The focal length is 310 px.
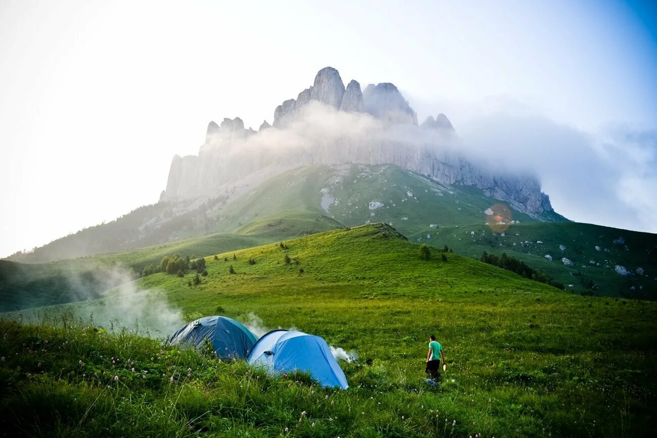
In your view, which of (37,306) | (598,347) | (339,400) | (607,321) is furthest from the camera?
(37,306)

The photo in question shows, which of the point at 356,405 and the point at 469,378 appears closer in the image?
the point at 356,405

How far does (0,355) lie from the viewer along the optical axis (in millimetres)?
6145

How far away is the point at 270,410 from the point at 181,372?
2.92 metres

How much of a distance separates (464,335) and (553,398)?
12.2 metres

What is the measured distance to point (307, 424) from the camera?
604 centimetres

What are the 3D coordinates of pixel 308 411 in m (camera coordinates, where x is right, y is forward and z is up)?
(-0.45, 6.82, -4.31)

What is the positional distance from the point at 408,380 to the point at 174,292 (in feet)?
172

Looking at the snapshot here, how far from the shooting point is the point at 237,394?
21.5ft

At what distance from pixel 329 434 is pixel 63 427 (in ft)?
14.5

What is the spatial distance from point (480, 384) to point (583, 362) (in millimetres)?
7860

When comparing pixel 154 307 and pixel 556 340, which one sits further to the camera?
pixel 154 307

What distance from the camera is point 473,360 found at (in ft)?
58.6

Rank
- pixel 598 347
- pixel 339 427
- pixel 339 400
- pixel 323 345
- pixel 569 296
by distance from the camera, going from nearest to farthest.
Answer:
pixel 339 427, pixel 339 400, pixel 323 345, pixel 598 347, pixel 569 296

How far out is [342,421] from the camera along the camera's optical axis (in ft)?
21.9

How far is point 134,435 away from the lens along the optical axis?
15.5 feet

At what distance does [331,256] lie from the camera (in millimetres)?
70750

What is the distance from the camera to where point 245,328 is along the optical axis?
1730 cm

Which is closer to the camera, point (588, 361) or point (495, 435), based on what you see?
point (495, 435)

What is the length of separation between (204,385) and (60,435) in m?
3.04

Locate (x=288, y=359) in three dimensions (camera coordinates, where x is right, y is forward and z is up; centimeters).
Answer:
(-151, 1148, -529)

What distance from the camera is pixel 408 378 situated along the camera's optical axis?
42.1 feet

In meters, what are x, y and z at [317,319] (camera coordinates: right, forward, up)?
(-1.05, 29.55, -9.74)
